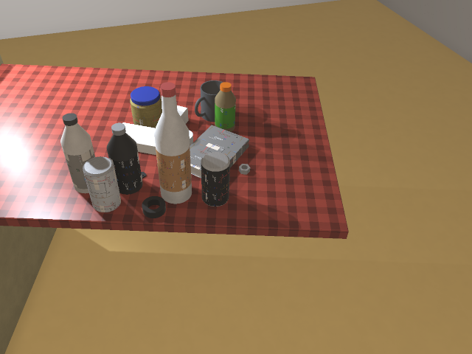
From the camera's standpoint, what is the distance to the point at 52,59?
3.177m

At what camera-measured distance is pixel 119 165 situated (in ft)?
3.283

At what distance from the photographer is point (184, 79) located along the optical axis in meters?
1.467

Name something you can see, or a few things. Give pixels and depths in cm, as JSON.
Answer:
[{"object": "bottle", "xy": [76, 150], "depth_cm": 97.3}]

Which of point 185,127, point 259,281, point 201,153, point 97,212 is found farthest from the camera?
point 259,281

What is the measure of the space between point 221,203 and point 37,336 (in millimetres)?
1083

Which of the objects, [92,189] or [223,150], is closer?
[92,189]

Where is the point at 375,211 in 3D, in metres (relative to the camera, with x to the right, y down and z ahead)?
(0.699, 0.172, 2.185)

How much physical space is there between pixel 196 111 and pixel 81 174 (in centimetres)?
38.4

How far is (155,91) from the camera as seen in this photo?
48.47 inches

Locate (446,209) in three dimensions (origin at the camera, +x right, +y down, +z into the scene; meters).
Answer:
(1.068, 0.163, 2.214)

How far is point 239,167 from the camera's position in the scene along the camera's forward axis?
3.719 feet

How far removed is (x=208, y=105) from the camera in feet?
4.137

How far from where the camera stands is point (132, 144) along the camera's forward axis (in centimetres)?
99.3

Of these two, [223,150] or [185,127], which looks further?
[223,150]

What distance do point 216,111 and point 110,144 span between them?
349mm

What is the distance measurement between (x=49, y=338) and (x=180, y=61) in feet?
7.116

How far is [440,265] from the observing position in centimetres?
195.8
